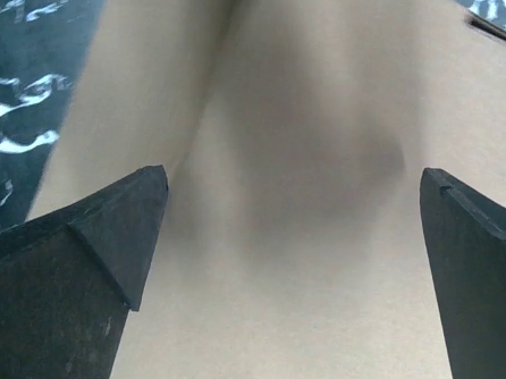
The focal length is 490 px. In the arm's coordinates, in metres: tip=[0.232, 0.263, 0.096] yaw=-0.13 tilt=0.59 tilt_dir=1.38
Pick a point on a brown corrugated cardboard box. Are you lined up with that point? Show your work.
Brown corrugated cardboard box: pixel (292, 75)
Going straight down, the gripper lands at: (288, 158)
Offset right in the image ~ 0.001 m
Offset up in the image ~ 0.028 m
Image right, in the arm's axes = (cos(yaw), sin(yaw)) = (cos(-0.13), sin(-0.13)) = (0.992, -0.130)
Image up, in the arm's axes = (-sin(yaw), cos(yaw)) = (0.130, 0.992)
Move = offset right * image right + offset up * image up = 0.001 * (0.992, -0.130) + 0.028 * (0.130, 0.992) = (0.005, 0.028) m
Goal = tip + move = (0.232, 0.263) + (0.005, 0.028) = (0.237, 0.291) m
Distance to move = sqrt(0.005**2 + 0.028**2) = 0.028 m
Lined up (within 0.02 m)? 0.028 >= 0.02, so no
